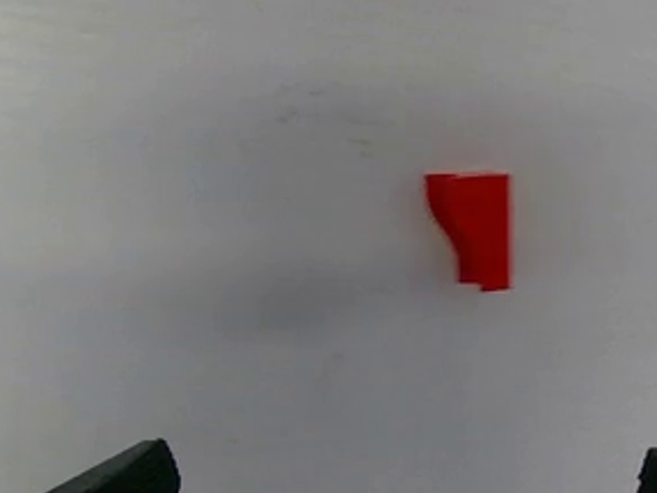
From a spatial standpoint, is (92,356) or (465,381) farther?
(465,381)

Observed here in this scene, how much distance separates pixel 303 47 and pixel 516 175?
69 mm

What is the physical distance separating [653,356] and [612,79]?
8.8 centimetres

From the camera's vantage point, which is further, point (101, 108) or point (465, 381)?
point (465, 381)

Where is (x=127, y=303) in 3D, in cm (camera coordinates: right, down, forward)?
(-4.9, 1.5, 23.0)

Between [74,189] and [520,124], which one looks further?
[520,124]

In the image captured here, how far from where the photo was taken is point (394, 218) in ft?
0.808

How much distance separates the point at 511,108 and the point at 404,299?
61mm

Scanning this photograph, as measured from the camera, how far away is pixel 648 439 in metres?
0.281

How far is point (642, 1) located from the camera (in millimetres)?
258

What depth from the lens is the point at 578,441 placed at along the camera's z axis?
0.896 feet

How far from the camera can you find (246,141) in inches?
9.16

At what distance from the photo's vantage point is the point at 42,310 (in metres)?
0.225

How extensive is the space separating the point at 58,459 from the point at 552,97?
164 mm

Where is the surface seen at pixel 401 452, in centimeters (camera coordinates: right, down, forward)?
(2.1, 6.0, 25.7)

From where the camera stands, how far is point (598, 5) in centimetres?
25.4

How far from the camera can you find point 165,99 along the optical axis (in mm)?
226

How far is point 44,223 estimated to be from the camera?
223 millimetres

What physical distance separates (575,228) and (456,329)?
4.7cm

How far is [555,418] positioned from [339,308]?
0.080 metres

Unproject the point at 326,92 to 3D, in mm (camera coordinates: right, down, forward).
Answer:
(0, -39, 236)
